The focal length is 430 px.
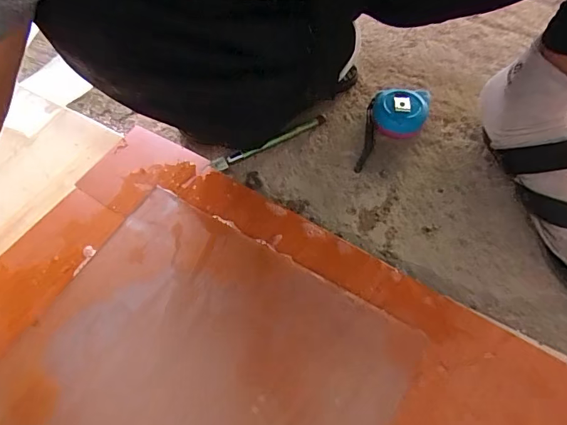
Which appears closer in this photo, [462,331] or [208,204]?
[462,331]

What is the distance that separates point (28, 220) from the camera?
1.511 feet

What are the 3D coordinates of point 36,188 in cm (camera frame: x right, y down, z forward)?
(-29.4, -2.8, 49.9)

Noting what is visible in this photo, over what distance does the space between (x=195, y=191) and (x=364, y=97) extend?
11.20 inches

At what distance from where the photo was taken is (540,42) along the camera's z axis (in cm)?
44.6

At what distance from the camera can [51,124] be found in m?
0.549

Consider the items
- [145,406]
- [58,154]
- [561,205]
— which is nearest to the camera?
[145,406]

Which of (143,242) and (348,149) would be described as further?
(348,149)

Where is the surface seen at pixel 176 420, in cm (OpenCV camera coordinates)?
(-8.8, 17.3, 35.2)

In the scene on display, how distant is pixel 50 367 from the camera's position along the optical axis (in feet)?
1.210

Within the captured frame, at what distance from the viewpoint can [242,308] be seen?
403mm

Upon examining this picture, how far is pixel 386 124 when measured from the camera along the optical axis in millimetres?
554

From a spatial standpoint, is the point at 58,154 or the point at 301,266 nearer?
the point at 301,266

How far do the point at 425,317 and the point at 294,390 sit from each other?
0.453ft

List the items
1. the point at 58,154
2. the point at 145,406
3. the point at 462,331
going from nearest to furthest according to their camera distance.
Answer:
the point at 145,406, the point at 462,331, the point at 58,154

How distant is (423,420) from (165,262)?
0.270 m

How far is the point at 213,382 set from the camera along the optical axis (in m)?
0.369

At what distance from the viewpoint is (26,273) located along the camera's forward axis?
0.420 meters

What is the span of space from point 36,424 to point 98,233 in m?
0.185

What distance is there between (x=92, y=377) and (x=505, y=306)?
0.394 metres

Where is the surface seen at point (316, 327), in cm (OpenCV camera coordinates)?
(3.0, 10.5, 39.6)

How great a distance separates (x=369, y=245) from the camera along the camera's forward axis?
0.476m

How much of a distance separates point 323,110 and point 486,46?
0.941 ft
